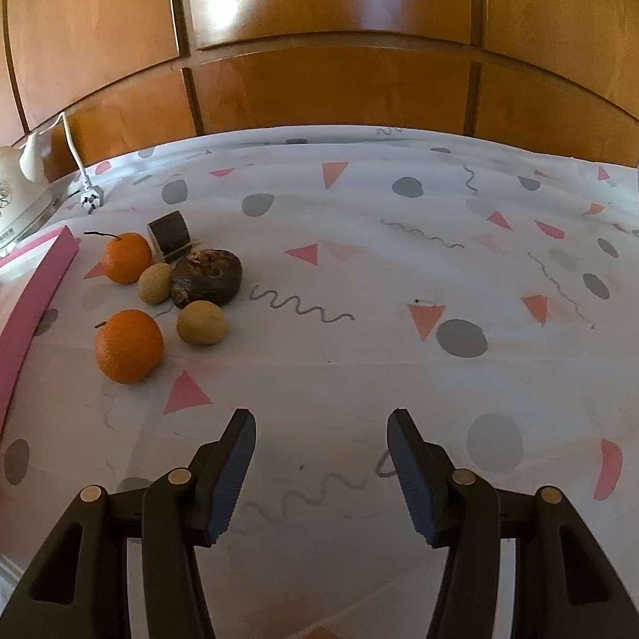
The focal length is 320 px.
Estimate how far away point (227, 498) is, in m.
0.08
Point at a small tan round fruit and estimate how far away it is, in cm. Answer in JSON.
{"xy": [200, 322], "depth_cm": 15.8}
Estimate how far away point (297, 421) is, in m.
0.14
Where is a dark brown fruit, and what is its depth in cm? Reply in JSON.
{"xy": [209, 276], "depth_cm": 17.7}
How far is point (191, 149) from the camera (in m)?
0.36
